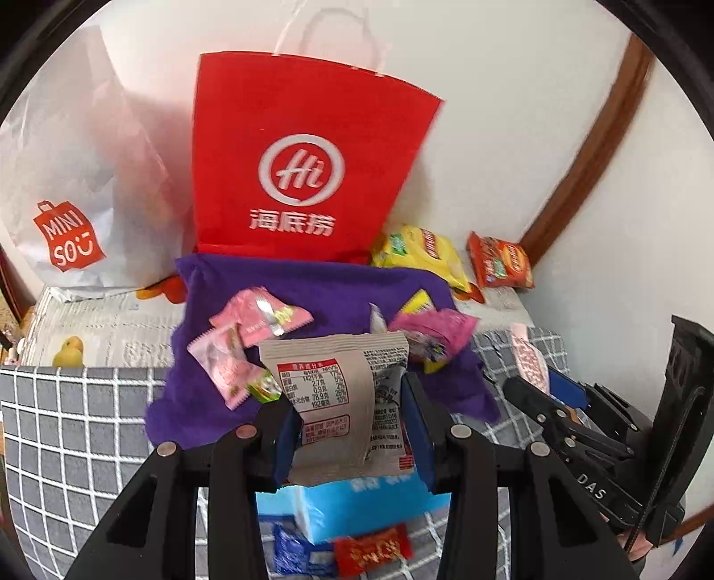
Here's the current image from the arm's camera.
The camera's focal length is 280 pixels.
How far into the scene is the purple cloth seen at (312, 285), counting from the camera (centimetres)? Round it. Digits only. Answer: 36
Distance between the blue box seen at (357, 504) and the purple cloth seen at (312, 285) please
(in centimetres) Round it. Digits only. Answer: 26
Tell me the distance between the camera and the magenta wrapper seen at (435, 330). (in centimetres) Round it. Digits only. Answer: 30
